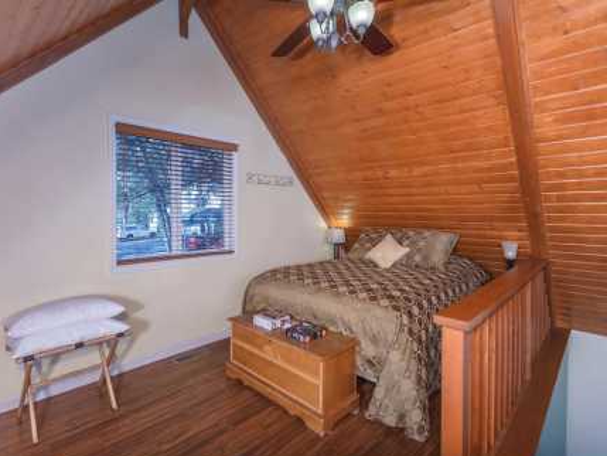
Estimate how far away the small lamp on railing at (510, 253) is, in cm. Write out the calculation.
Edges: (506, 240), (512, 268)
Actual size ≈ 24.7 cm
Apparent size = √((512 - 506)² + (268 - 240)²) = 29 px
Focal length ≈ 340 px
Distance from the camera = focal length · actual size / apparent size = 340 · 24.7 / 29 = 289.6 cm
